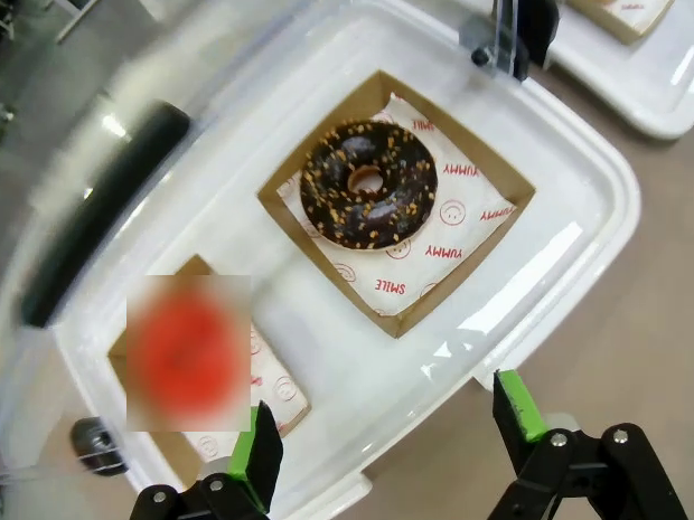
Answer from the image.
Q1. Can you tell how far the chocolate donut seen at (368, 186) is from the camera?
A1. 10.5 in

Q2. What's the camera depth reading for the surface at (658, 57)?
A2. 9.5 in

Q3. Checking: how far is the surface at (68, 418) from my camera right now?
A3. 13.4 in

Q4. For this image, determine the depth of the surface at (289, 167).
A4. 11.1 in

Q5. Tell me the distance between the camera and the surface at (189, 263).
A5. 11.4 in

Q6. When you look at this picture and think about how far things are from the camera, which would you say is nearer, the surface at (307, 71) or the surface at (585, 53)?
A6. The surface at (585, 53)

